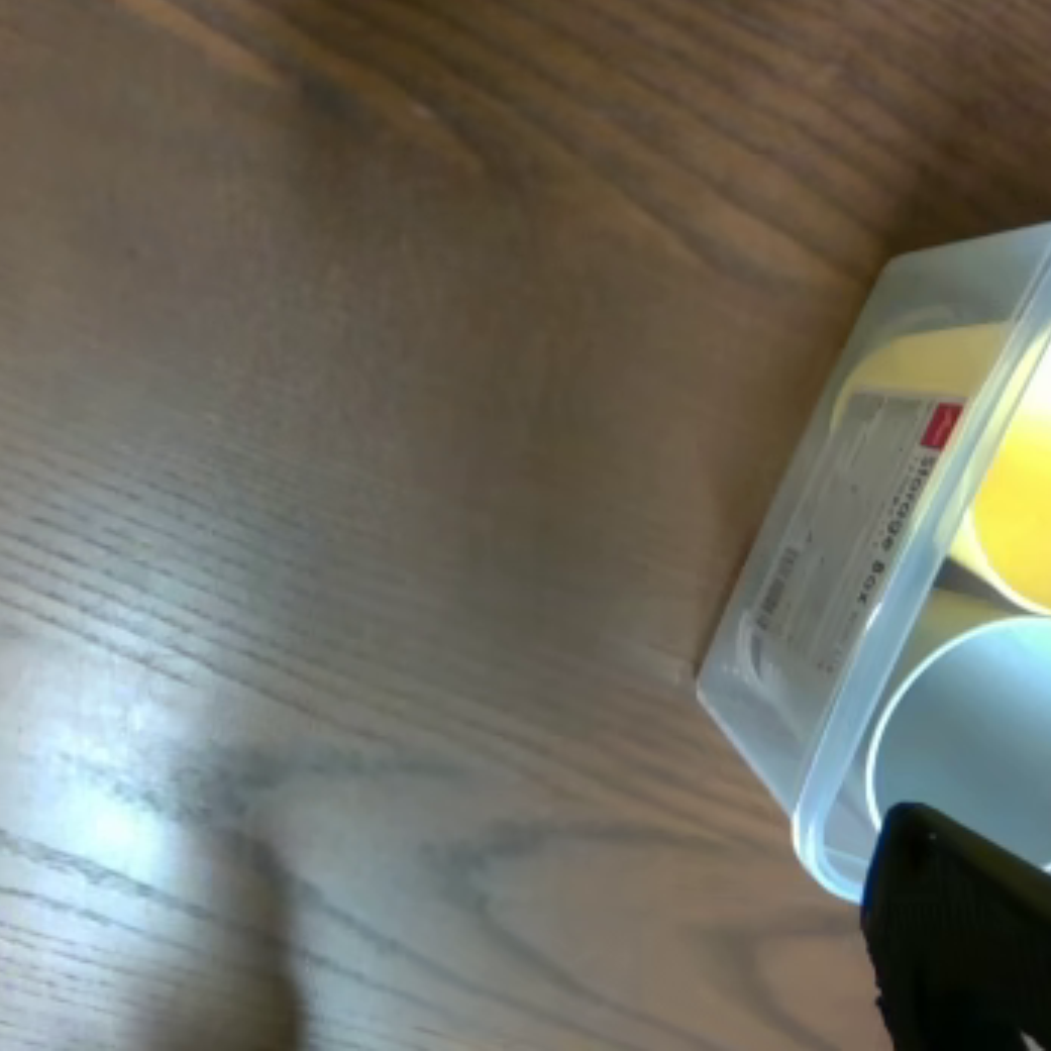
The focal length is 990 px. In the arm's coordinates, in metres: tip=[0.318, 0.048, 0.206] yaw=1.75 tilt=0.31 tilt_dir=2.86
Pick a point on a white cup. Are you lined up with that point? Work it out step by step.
White cup: pixel (1007, 728)
Spot straight below the gripper: (311, 495)
Gap right in the picture ≈ 0.197 m
Gap up in the picture ≈ -0.062 m
Picture right, in the arm's axes = (cos(yaw), sin(yaw)) = (cos(1.75), sin(1.75)) = (-0.178, 0.984)
Picture up, in the arm's axes = (-sin(yaw), cos(yaw)) = (-0.984, -0.178)
Move = gap right * picture right + gap up * picture up = 0.197 * (-0.178, 0.984) + (-0.062) * (-0.984, -0.178) = (0.026, 0.205) m
Goal = tip + move = (0.318, 0.048) + (0.026, 0.205) = (0.344, 0.253) m
Length of the move = sqrt(0.026^2 + 0.205^2) = 0.207 m
Lined up (within 0.02 m)? 0.207 >= 0.02, so no
